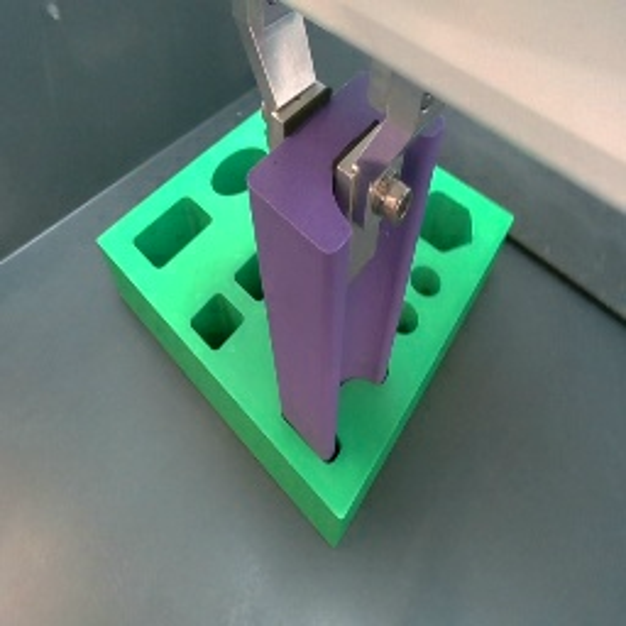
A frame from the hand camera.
### Given pixel (270,253) and pixel (260,360), return the one closer to the camera.
A: pixel (270,253)
B: pixel (260,360)
A

### What's the distance to pixel (72,238) from the camera position?
A: 62.2 cm
B: 35.2 cm
C: 110.0 cm
D: 19.9 cm
B

### Distance of pixel (463,275) from the lens?
A: 41.1 cm
B: 61.9 cm
C: 27.2 cm
D: 93.4 cm
C

### Who's farther from the camera here, pixel (306,451) or pixel (140,157)?
A: pixel (306,451)
B: pixel (140,157)
B

### How far does pixel (463,275) sit from pixel (306,451)?
A: 14.9 cm
B: 8.5 cm
C: 46.4 cm
D: 26.3 cm
A

